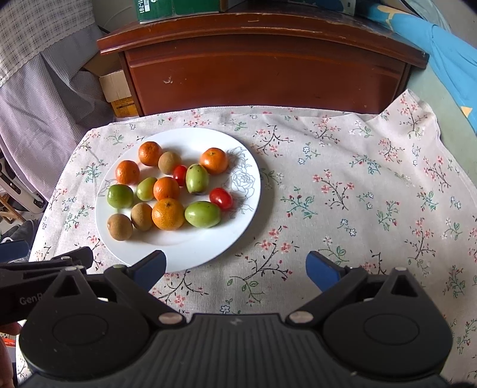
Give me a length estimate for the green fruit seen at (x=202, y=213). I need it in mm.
approximately 37 millimeters
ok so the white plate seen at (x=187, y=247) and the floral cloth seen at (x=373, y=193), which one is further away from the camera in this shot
the floral cloth
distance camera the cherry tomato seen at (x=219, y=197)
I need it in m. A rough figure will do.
approximately 0.23 meters
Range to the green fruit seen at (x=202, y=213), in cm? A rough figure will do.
approximately 21 centimeters
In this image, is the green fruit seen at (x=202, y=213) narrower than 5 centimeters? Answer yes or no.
yes
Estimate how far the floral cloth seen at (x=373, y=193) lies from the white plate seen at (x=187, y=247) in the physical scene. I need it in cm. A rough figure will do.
approximately 24 centimeters
